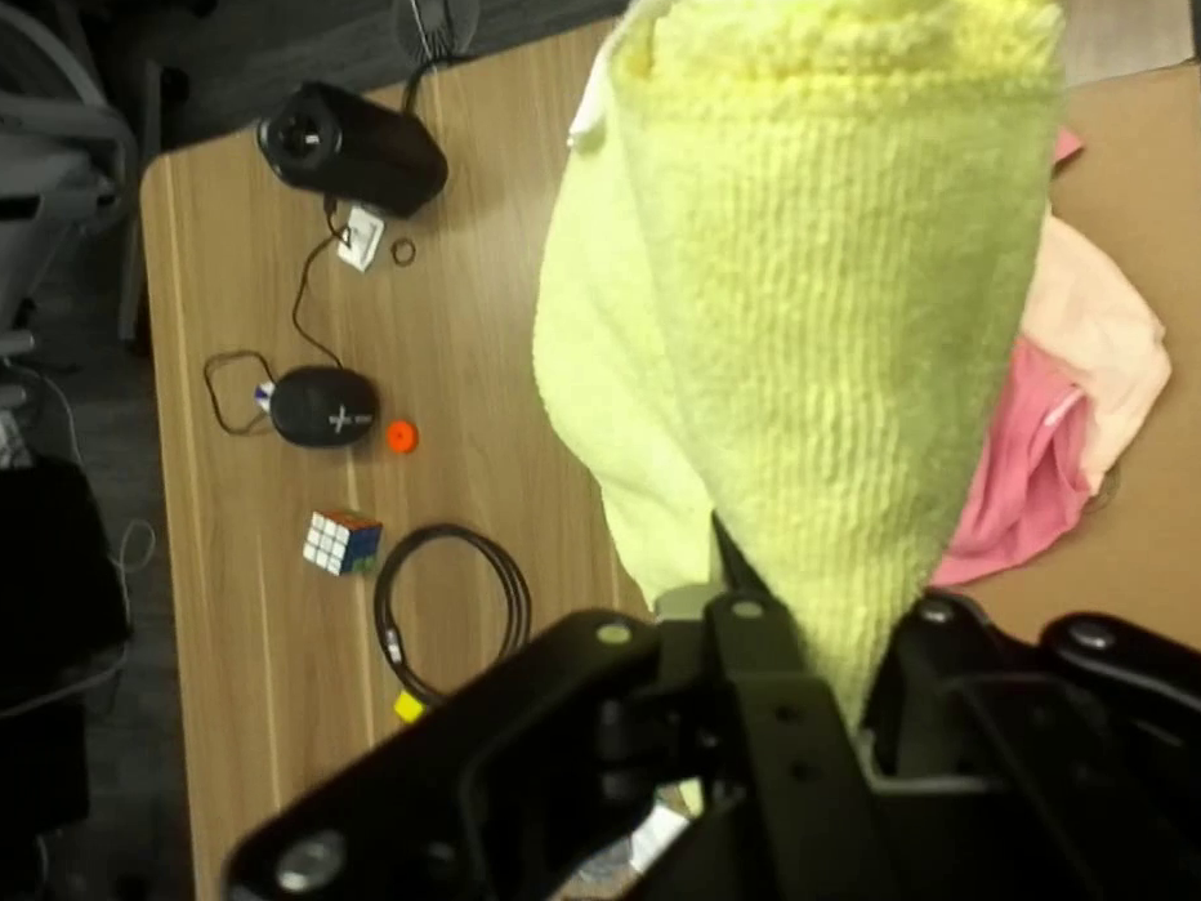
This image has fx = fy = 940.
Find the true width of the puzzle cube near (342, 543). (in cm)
8 cm
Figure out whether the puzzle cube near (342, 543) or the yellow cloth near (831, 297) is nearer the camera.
the yellow cloth
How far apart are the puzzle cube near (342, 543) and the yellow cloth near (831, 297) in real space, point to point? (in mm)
1032 mm
